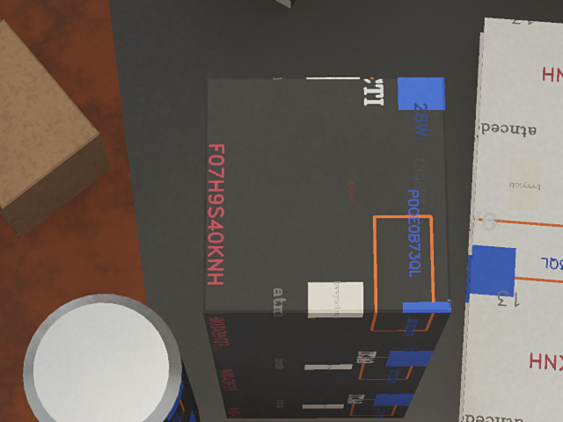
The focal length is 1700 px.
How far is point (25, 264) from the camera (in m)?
0.713
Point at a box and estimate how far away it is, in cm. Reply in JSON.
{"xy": [325, 243], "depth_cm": 49.9}
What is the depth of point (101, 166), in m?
0.712
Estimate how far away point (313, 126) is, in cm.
50.8
